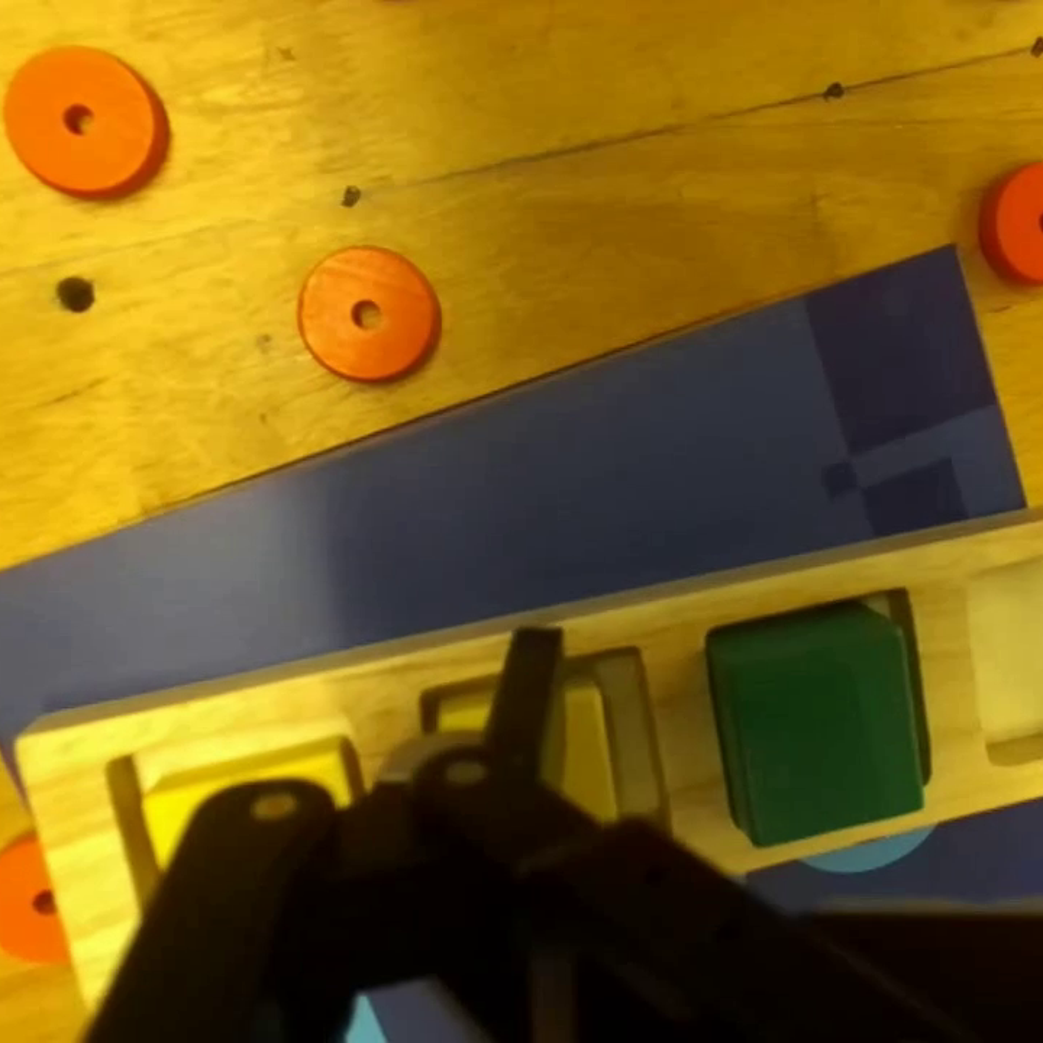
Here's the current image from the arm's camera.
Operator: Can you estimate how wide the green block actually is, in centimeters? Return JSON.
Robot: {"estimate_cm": 3.6}
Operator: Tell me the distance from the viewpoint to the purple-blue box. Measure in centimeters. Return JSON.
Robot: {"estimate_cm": 19.3}
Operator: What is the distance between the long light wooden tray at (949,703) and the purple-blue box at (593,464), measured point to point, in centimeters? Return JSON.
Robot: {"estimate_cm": 8.2}
